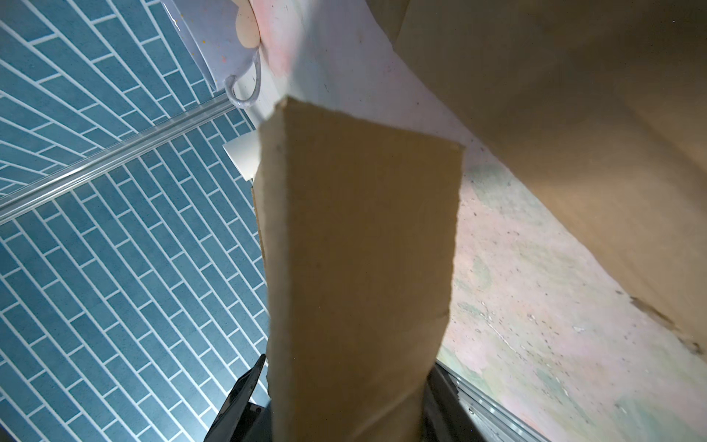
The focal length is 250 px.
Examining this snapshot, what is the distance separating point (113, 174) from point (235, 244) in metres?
0.34

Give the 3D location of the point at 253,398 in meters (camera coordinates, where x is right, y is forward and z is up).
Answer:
(-0.203, 0.476, -0.299)

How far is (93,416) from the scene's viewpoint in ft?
2.02

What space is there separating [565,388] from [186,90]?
0.86 m

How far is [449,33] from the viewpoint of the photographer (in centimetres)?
11.9

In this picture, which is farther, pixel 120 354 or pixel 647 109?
pixel 120 354

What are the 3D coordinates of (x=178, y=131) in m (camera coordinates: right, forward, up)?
(-0.500, 0.686, 0.258)

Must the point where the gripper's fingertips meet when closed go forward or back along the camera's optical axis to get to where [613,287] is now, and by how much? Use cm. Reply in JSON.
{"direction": "forward", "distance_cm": 3.0}

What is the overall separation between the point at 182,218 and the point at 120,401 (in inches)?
17.99

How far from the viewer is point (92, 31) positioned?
0.39 meters

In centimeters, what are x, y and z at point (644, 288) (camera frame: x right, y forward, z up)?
(12.2, 10.7, -2.3)

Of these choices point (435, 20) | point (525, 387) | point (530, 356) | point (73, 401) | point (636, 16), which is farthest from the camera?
point (73, 401)

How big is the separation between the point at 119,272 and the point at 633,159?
919 mm

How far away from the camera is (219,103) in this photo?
71.4 centimetres

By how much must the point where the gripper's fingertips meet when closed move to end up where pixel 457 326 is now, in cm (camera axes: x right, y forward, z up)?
(12.1, 21.3, -5.8)

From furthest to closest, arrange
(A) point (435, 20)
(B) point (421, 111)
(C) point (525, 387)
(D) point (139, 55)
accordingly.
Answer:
1. (D) point (139, 55)
2. (C) point (525, 387)
3. (B) point (421, 111)
4. (A) point (435, 20)

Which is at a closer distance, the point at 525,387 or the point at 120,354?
the point at 525,387

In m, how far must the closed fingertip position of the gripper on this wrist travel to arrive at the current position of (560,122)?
0.12

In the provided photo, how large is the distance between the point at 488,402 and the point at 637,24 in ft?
1.38

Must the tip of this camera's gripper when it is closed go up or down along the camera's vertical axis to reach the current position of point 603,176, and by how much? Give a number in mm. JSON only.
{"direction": "up", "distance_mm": 72}

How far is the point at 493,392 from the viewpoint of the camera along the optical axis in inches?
12.80

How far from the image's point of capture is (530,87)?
0.10 m

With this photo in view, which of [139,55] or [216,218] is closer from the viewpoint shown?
[139,55]

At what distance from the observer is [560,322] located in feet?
0.54

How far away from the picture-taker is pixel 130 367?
0.64 meters

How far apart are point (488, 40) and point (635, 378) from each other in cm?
19.0

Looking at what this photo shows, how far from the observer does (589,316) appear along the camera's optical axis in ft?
0.47
